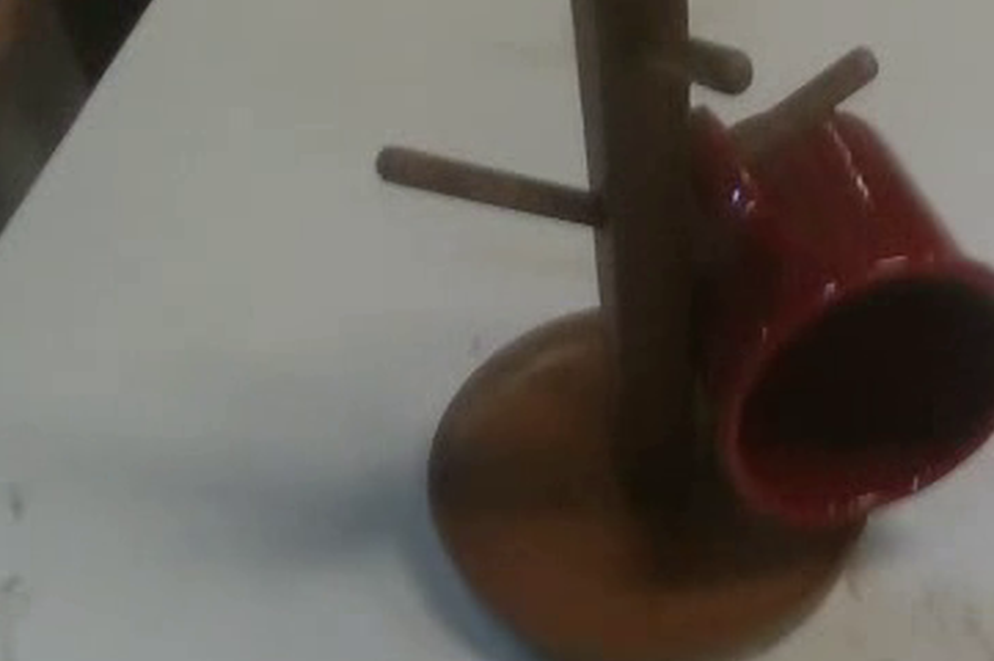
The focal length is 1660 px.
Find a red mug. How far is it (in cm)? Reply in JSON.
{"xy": [860, 348], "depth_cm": 52.9}
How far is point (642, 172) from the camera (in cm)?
43.6
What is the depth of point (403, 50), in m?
0.696
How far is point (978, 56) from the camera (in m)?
0.700
